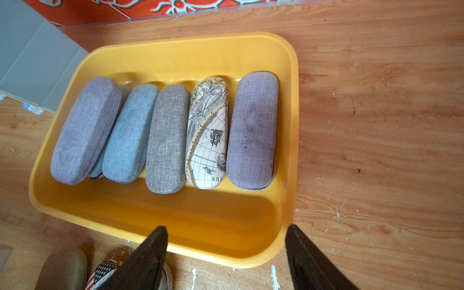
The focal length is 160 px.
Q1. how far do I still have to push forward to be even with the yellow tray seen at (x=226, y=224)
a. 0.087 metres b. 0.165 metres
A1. a. 0.087 metres

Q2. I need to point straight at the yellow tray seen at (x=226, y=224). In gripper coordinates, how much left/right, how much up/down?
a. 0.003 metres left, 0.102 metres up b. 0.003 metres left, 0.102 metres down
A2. b. 0.003 metres left, 0.102 metres down

